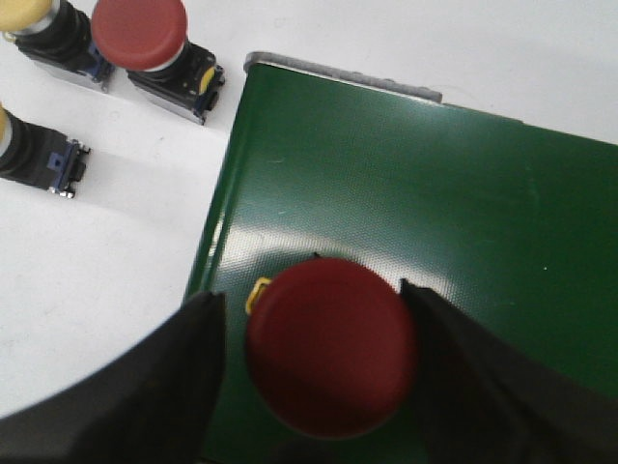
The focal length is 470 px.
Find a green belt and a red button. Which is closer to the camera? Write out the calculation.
Green belt: pixel (435, 194), depth: about 18.5 cm
Red button: pixel (330, 348), depth: about 10.5 cm
Compare the depths: 10.5 < 18.5
Answer: red button
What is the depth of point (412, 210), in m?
0.184
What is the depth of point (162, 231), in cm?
25.4
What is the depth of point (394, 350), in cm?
10.6
